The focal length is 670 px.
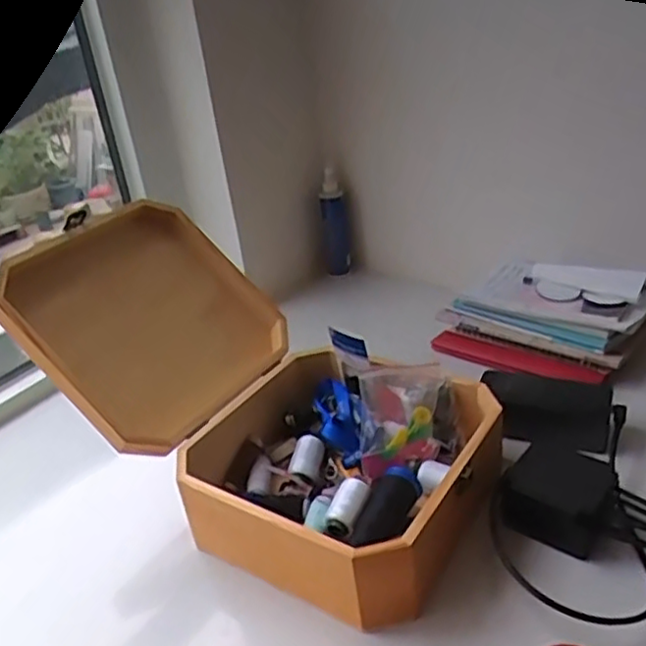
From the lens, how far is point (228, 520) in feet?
1.814

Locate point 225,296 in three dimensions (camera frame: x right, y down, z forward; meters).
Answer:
(-0.112, -0.031, 0.766)

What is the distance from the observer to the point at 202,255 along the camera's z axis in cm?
76.9

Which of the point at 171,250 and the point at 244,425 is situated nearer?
the point at 244,425

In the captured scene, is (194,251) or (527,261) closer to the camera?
(194,251)

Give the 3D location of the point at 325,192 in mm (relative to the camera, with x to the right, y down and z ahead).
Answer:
(4, -202, 1039)

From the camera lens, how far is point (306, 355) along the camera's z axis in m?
0.736

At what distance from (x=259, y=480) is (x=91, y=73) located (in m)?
0.586

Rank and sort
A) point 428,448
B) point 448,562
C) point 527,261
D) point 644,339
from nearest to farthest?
point 448,562
point 428,448
point 644,339
point 527,261

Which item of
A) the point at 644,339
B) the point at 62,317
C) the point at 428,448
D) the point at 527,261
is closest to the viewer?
the point at 428,448

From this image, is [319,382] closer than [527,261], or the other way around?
[319,382]

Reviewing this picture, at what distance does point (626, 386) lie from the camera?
2.473ft

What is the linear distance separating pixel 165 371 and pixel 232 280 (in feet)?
0.419

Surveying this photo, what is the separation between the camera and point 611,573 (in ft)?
1.808

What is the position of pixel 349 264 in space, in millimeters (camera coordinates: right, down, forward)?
(45, -97, 1110)

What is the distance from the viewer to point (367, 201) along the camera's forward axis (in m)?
0.983

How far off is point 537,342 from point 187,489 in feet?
1.506

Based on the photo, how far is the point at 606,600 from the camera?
555 mm

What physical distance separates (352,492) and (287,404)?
0.135 meters

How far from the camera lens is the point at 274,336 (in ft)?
2.466

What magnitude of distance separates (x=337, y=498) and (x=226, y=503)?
0.114m

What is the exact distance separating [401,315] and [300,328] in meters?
0.216

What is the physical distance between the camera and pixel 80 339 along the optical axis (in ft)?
2.373
